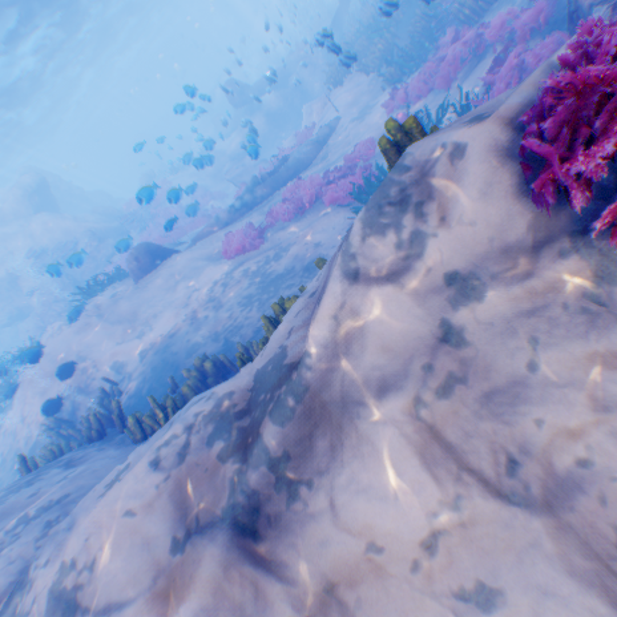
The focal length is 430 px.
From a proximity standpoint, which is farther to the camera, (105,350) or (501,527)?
(105,350)

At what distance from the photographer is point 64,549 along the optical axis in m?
3.86

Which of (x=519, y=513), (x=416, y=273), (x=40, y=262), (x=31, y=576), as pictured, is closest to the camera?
(x=519, y=513)

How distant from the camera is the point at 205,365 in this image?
8671mm

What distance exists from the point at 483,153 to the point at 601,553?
2.33m

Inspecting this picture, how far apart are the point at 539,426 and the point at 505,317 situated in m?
0.64

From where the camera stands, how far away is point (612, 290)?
2.40m

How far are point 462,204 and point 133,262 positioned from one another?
13.6m

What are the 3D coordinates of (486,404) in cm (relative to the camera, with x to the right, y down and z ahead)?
(104, 56, 249)

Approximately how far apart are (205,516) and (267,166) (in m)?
17.3

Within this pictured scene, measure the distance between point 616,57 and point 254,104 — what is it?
32.9 m

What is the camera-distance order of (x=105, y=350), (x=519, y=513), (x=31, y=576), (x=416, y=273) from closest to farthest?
1. (x=519, y=513)
2. (x=416, y=273)
3. (x=31, y=576)
4. (x=105, y=350)

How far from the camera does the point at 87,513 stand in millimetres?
3910

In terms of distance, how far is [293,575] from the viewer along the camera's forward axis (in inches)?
108

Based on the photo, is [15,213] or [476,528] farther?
[15,213]

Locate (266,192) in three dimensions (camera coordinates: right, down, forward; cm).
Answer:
(-160, -443, 1620)

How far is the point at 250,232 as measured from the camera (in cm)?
1274

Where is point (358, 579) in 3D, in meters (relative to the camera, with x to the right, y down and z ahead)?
(0.30, 1.63, 2.56)

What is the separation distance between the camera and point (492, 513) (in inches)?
93.5

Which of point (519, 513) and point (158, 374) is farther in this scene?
point (158, 374)

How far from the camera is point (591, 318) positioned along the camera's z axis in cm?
241

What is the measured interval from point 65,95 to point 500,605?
54233 mm

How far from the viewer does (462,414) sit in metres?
2.54
